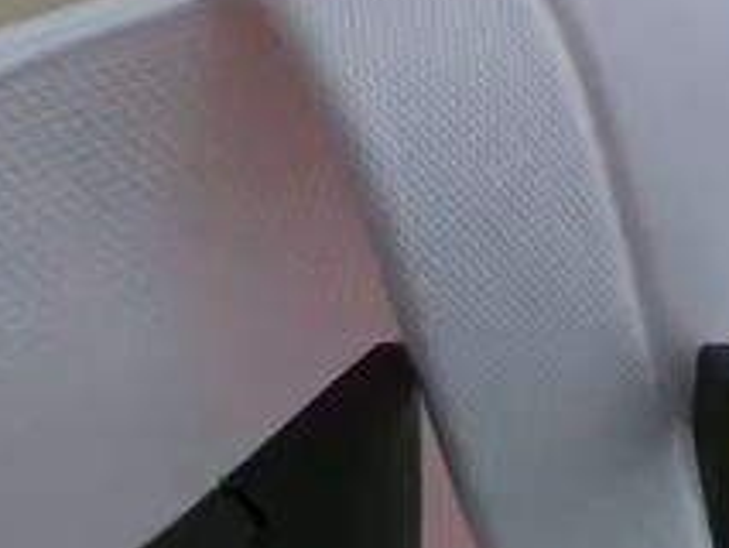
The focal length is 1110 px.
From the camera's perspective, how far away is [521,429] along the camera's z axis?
0.348ft

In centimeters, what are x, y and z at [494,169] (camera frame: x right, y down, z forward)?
(1.2, -1.0, 10.2)

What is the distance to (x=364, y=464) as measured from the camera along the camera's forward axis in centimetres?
8.0

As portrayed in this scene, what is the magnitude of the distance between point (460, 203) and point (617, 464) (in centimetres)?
3.2

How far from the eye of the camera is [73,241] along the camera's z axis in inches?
4.48

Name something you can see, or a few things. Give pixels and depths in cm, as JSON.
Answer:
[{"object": "pink slide", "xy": [381, 214], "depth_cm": 9.9}]

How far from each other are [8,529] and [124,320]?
0.076 feet

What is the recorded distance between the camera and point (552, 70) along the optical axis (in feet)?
0.340

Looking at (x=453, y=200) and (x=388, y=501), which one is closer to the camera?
(x=388, y=501)

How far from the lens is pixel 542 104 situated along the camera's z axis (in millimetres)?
103

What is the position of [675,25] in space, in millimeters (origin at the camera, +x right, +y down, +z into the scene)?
(31, -25, 107)

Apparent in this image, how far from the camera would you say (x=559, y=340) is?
10.6cm

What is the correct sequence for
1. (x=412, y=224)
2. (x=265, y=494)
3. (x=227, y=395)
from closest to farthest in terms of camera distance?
(x=265, y=494)
(x=412, y=224)
(x=227, y=395)

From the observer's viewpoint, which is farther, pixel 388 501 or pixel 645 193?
pixel 645 193

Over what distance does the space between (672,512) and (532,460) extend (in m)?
0.019

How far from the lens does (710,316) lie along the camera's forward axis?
11.3 centimetres

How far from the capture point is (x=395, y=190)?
9.9 cm
